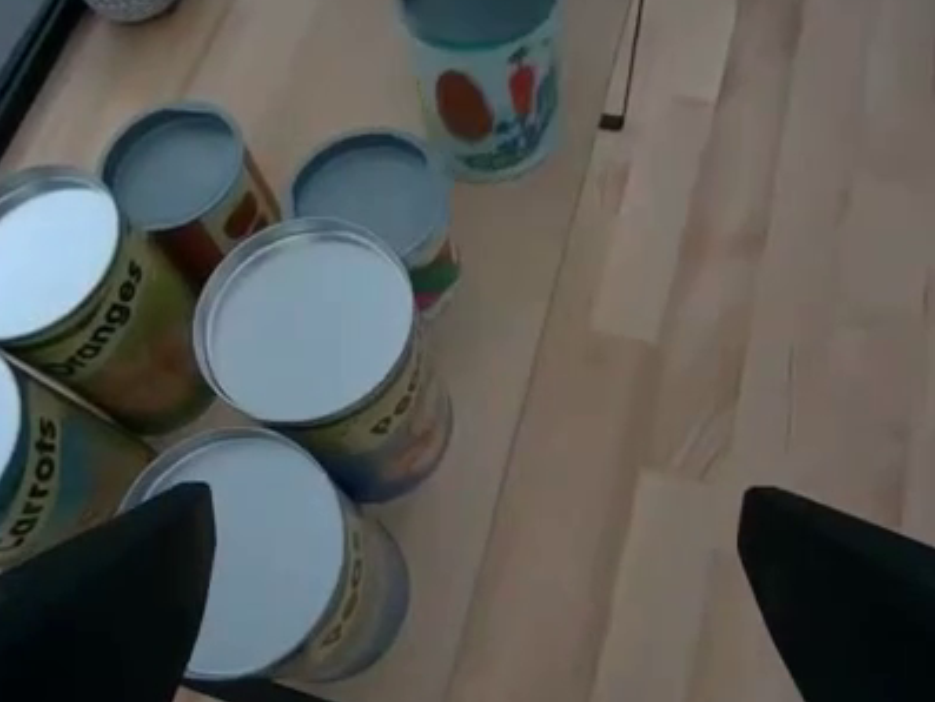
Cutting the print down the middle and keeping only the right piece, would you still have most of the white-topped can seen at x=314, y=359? no
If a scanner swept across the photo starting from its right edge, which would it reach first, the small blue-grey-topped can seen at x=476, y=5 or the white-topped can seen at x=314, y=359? the small blue-grey-topped can
